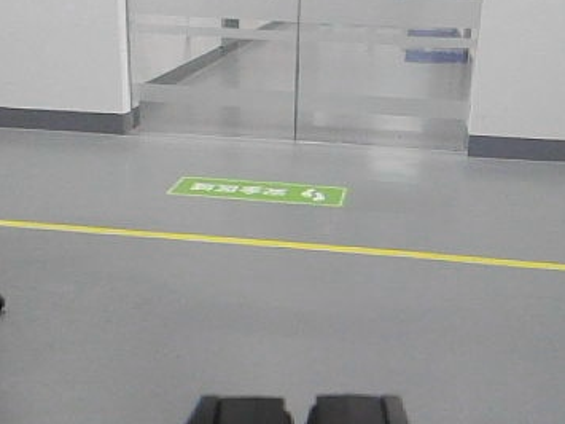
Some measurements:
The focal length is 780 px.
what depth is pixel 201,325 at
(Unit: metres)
2.18
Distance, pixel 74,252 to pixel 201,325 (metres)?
0.71
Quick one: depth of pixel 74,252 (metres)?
2.68
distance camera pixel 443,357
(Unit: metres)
2.05
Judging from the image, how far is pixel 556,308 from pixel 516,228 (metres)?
0.69
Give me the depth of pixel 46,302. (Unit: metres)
2.31
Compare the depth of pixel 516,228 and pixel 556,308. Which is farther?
pixel 516,228
